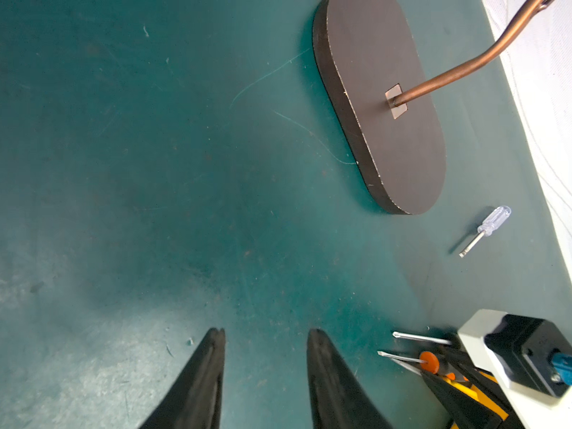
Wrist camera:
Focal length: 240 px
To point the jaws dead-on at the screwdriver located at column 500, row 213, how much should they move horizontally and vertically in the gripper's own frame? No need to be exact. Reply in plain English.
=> Move the gripper 34cm to the right and 8cm down.
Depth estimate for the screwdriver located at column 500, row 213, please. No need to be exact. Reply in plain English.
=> Approximately 35cm.
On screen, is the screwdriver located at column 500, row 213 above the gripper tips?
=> Yes.
